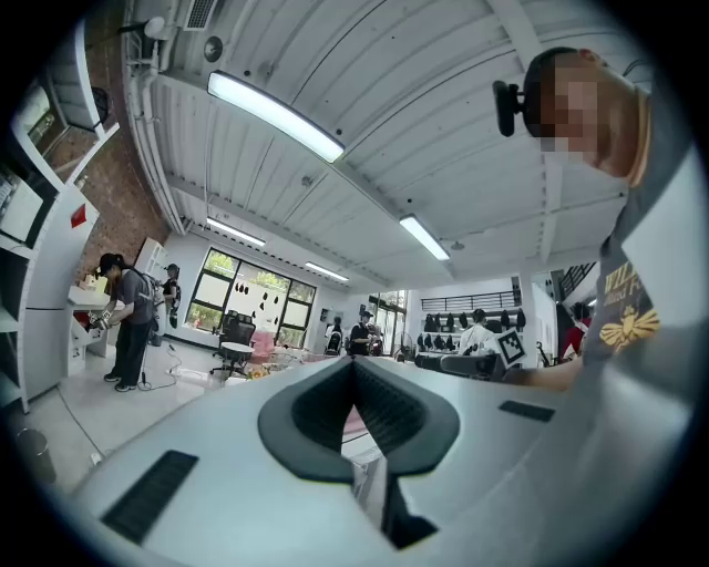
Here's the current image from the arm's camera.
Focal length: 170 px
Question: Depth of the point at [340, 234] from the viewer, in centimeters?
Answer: 302.2 cm

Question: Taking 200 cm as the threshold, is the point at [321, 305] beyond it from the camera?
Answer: yes

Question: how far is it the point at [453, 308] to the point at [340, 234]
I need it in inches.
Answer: 225.7 in

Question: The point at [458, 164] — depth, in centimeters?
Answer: 135.3 cm

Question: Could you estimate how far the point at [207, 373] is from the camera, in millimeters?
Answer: 2053 mm

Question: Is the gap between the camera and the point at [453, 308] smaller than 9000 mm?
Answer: yes

